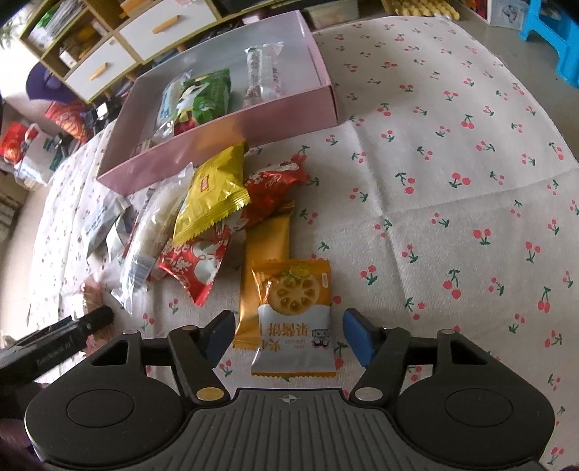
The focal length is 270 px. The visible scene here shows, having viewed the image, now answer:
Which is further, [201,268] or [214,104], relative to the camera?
[214,104]

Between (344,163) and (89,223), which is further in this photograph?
(89,223)

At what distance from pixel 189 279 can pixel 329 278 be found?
0.092 metres

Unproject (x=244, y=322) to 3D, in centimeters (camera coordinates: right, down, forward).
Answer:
(-3.0, 4.6, 16.7)

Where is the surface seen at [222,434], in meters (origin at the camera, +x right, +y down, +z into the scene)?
(-0.013, 0.036, 0.043)

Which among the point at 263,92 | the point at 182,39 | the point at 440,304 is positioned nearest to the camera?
the point at 440,304

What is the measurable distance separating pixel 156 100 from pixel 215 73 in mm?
136

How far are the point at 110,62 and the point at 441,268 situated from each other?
127.8 cm

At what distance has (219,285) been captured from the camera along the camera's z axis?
189mm

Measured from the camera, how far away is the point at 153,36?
0.679 meters

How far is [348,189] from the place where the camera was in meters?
0.183

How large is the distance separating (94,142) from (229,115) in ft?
1.174

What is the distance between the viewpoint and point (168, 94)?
0.868 feet

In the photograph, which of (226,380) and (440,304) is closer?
(440,304)

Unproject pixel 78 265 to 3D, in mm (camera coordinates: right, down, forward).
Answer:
(-262, 19, 258)

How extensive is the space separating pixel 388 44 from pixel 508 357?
12.57 inches

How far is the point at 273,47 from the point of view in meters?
0.250

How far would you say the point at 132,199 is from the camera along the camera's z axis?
0.250 m

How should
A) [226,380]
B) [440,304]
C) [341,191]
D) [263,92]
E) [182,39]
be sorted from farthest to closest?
[182,39] → [263,92] → [341,191] → [226,380] → [440,304]

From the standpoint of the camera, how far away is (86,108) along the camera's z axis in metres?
0.929

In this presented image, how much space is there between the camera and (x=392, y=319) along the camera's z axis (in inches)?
5.79

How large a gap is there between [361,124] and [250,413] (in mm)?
213

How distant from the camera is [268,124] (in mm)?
199
